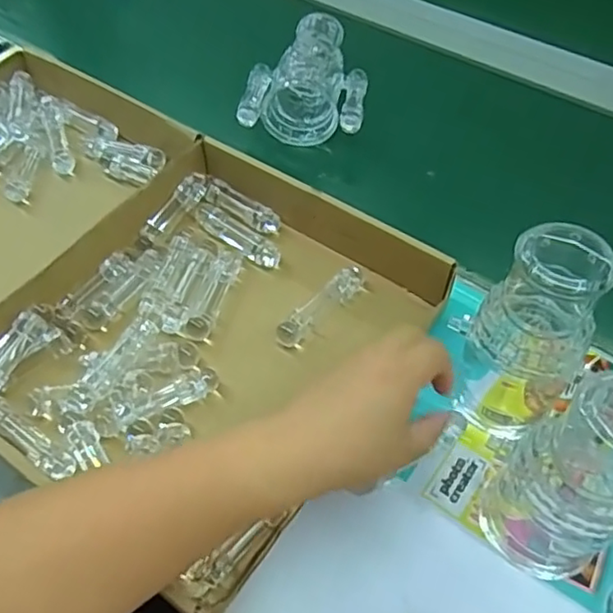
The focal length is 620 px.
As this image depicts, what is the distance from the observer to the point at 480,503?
44.3 centimetres

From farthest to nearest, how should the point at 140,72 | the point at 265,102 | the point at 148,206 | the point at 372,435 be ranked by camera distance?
the point at 140,72 → the point at 265,102 → the point at 148,206 → the point at 372,435

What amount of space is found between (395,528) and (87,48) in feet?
4.172

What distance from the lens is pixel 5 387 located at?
48.8 centimetres

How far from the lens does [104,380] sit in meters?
0.470

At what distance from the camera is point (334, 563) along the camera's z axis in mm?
420

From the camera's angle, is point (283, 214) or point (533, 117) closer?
point (283, 214)

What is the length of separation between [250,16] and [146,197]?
0.822 metres

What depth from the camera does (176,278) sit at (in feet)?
1.770

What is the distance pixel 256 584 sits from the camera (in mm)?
411

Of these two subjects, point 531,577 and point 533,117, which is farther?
point 533,117

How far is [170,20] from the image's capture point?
1.284 metres

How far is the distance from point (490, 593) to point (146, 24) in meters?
1.267

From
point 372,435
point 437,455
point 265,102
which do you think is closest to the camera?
point 372,435

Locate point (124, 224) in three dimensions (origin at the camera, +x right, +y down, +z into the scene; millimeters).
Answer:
(-160, -72, 548)

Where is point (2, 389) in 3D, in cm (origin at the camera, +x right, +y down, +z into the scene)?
(-23.6, 6.4, 48.3)

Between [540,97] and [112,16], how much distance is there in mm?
919

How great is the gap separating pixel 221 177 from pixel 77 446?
28.3cm

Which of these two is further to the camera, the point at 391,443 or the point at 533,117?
the point at 533,117

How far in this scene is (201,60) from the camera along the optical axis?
1.311 m

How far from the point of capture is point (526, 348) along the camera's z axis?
38.8 cm

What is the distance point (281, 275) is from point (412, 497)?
0.727 feet

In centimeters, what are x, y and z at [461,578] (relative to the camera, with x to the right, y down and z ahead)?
(10.2, 18.0, 41.1)
